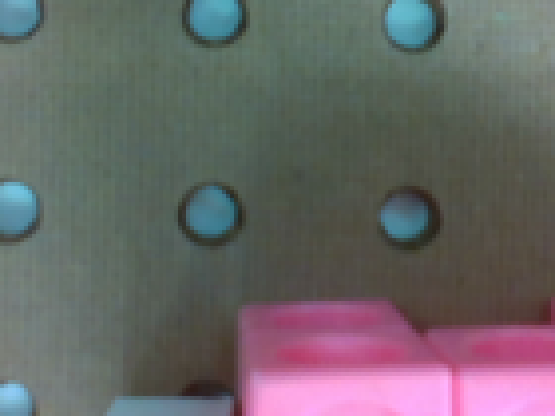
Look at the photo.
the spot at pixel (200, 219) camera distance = 157 mm.
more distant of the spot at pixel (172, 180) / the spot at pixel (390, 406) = The spot at pixel (172, 180).
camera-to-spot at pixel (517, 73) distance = 155 mm.
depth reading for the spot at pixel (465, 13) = 154 mm.
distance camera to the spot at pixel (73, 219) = 154 mm.
